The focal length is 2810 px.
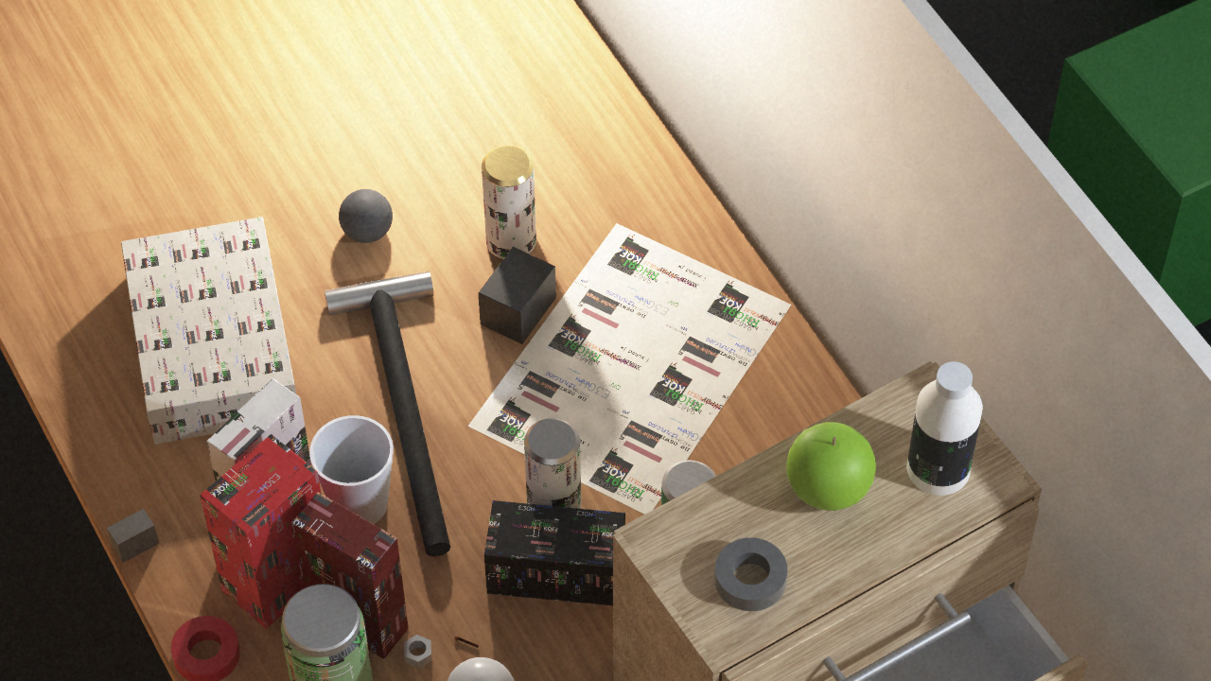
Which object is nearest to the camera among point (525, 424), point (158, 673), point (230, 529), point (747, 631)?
point (747, 631)

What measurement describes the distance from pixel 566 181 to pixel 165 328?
1.536 feet

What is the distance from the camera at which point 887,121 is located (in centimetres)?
271.7

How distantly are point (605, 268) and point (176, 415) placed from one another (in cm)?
47.7

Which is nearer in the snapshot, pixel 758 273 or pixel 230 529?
pixel 230 529

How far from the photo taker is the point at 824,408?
284.2 cm

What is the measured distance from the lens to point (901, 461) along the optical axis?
2.49 m

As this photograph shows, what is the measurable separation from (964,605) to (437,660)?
1.665 ft

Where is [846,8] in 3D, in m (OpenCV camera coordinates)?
(0.231, -0.319, 2.696)

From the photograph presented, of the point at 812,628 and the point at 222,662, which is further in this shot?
the point at 222,662

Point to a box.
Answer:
(354,567)

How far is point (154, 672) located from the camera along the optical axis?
11.635ft

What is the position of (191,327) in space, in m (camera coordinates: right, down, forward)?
(-0.416, -0.013, 2.828)

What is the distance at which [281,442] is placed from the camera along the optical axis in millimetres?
2664

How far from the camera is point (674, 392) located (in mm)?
2853

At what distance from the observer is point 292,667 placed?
2.57m

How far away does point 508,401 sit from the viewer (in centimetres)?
284.8

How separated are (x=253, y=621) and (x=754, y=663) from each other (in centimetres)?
56.3
